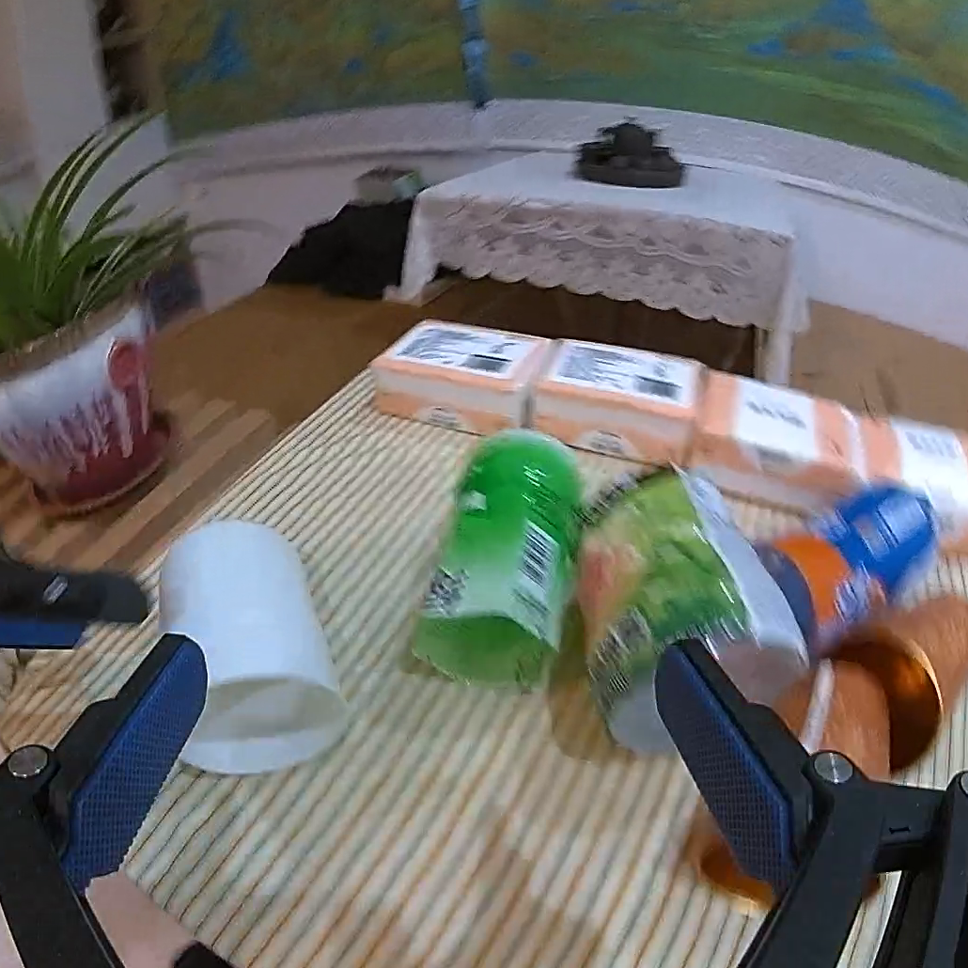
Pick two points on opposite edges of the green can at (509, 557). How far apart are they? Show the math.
Physical span ≈ 12.4 cm
Edges: (471, 684), (546, 439)
Span in the image = √((546 - 471)² + (684 - 439)²) = 256 px
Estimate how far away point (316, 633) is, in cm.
22.4
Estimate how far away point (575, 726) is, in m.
0.234
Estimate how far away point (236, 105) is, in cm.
182.4
